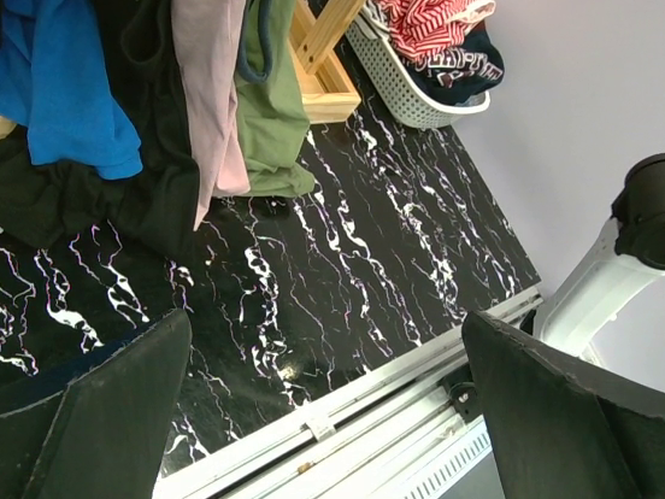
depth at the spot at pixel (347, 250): 67.2 centimetres
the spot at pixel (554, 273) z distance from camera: 90.4 centimetres
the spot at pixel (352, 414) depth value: 55.8 centimetres
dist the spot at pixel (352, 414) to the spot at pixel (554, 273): 55.7 centimetres
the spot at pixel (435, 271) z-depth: 75.0 centimetres
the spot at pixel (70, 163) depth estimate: 44.8 centimetres
